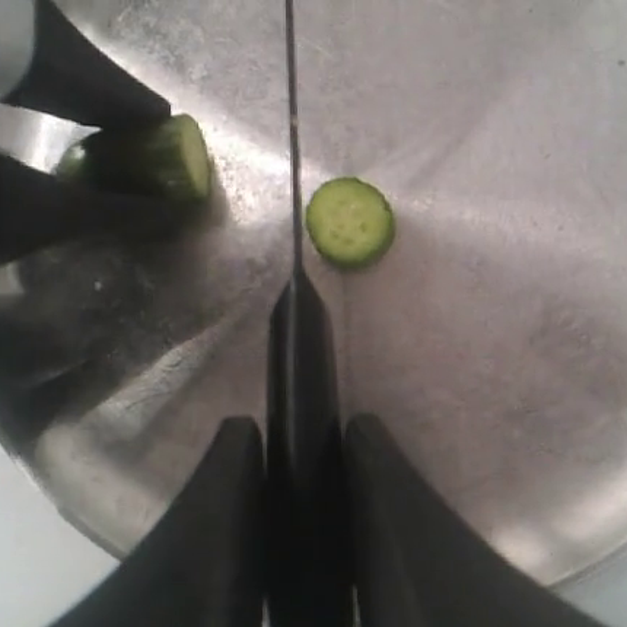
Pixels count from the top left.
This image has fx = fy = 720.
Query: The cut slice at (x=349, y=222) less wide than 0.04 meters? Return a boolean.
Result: true
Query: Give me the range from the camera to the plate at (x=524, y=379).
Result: 22.9 centimeters
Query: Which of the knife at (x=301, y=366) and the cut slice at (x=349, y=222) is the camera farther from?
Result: the cut slice
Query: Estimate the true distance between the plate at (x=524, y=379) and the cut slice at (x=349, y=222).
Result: 7.5 centimeters
